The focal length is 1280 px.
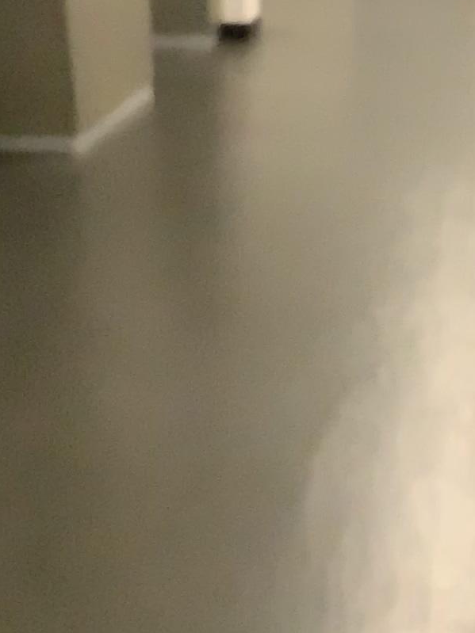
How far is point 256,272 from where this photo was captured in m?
3.82

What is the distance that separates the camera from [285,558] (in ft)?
8.04

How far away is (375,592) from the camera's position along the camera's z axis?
2.33 metres

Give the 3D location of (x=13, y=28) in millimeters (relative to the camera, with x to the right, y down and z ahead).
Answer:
(-843, -1082, 4836)

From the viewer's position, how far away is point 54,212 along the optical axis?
4.37 meters

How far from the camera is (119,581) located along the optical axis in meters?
2.40

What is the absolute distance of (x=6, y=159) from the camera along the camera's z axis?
4.92 meters

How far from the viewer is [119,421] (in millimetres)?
2990

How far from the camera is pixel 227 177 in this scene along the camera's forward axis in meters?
4.69

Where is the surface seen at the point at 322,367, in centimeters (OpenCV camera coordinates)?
(21, 13, 321)

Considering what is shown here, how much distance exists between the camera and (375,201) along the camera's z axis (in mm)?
4372
